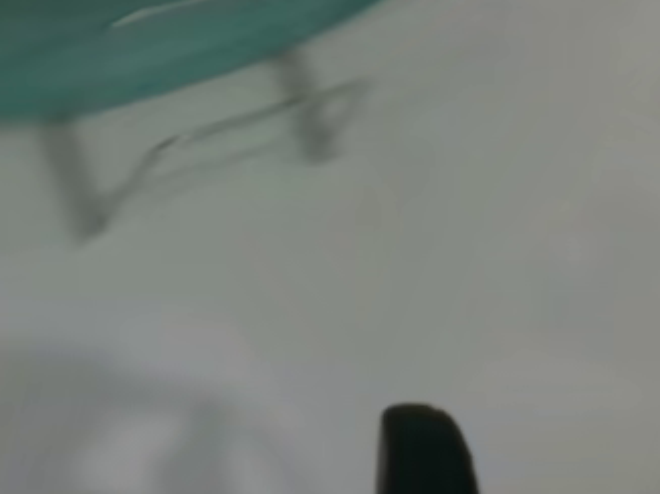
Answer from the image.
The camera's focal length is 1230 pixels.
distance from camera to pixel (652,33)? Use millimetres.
467 millimetres.

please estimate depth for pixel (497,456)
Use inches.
17.0 inches.

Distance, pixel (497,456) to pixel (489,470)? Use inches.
0.2 inches.

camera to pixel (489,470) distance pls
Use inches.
16.9 inches.

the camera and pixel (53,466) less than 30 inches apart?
Yep.

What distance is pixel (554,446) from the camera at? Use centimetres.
43.7 centimetres.

